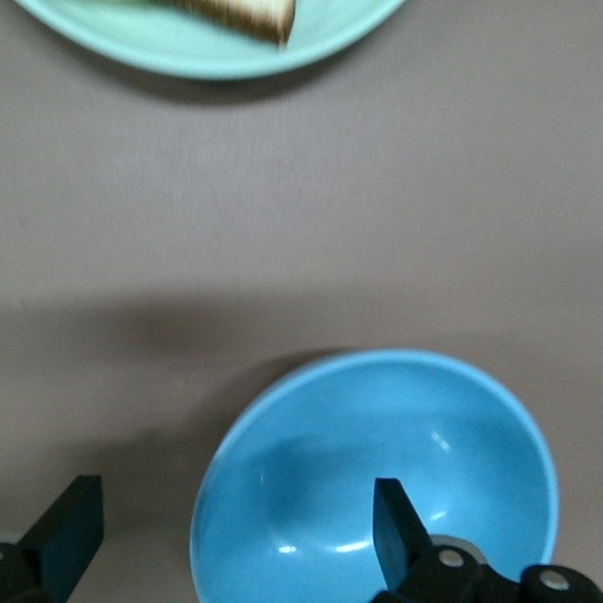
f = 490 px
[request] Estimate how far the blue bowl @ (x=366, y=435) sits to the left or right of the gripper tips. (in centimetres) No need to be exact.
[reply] 5 to the right
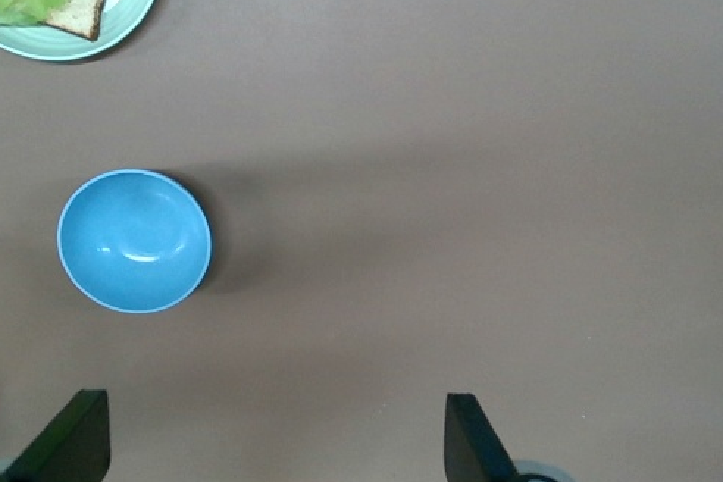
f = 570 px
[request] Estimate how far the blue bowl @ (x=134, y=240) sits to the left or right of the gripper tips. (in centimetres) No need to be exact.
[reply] 16 to the left
